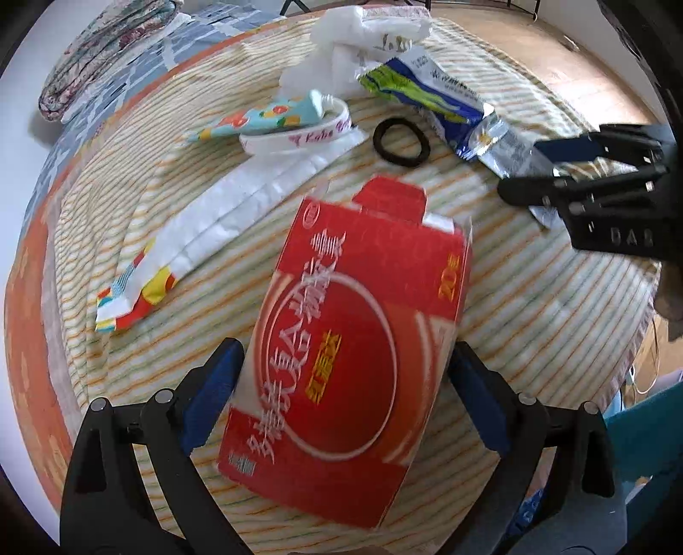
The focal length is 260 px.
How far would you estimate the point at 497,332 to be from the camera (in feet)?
0.358

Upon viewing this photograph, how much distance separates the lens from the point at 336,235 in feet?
0.341

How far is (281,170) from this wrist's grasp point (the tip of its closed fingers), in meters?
0.095

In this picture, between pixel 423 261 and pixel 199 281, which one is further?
pixel 199 281

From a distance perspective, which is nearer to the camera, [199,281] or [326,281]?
[326,281]

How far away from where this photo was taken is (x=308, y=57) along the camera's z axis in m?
0.157

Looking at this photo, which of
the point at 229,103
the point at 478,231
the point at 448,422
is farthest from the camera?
the point at 229,103

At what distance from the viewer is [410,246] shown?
3.94 inches

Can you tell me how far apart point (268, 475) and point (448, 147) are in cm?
19.8

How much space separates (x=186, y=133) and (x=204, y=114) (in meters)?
0.026

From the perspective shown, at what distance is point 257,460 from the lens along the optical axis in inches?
3.20

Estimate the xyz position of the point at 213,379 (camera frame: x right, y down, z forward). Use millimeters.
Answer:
(-45, 39, 79)

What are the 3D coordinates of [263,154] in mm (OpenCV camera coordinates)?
(-45, -65, 135)

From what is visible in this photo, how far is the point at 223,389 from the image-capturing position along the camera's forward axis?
0.083 m

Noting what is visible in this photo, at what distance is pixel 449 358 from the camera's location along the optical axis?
3.83 inches

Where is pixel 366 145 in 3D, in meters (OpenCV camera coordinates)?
(0.014, -0.076, 0.148)

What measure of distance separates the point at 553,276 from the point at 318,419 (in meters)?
0.143

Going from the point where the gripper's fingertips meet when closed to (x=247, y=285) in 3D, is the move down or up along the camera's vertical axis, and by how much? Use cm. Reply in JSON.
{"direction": "up", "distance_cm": 2.7}

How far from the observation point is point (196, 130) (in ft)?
0.551

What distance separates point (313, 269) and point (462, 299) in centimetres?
6.0

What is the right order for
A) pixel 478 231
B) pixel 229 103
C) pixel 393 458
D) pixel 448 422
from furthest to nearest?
pixel 229 103 → pixel 478 231 → pixel 448 422 → pixel 393 458

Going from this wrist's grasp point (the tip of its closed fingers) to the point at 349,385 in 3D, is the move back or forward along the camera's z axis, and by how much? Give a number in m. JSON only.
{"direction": "back", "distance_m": 0.043}

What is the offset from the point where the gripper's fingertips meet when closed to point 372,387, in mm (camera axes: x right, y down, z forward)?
(11, 7, -43)

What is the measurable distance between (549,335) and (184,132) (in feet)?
0.963

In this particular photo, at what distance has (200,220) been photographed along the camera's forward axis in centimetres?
12.4

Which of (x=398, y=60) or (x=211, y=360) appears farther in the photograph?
(x=398, y=60)
